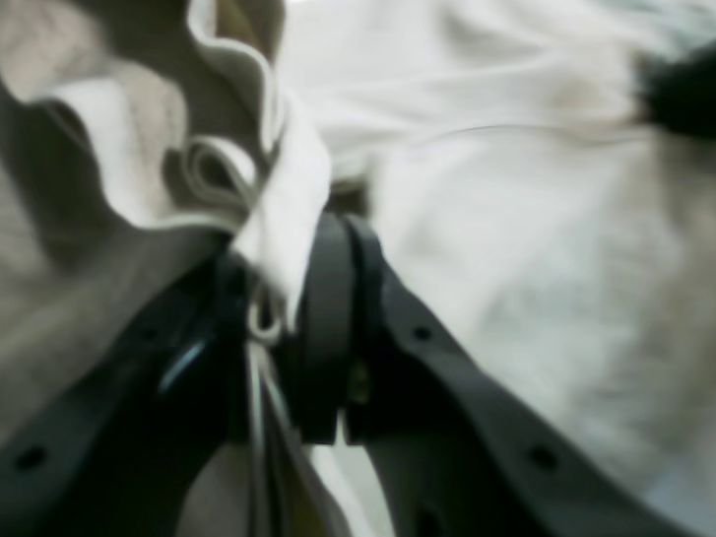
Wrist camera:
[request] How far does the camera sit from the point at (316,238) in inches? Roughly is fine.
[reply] 4
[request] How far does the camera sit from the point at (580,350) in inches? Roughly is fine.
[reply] 8
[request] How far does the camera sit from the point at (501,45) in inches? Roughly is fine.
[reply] 9
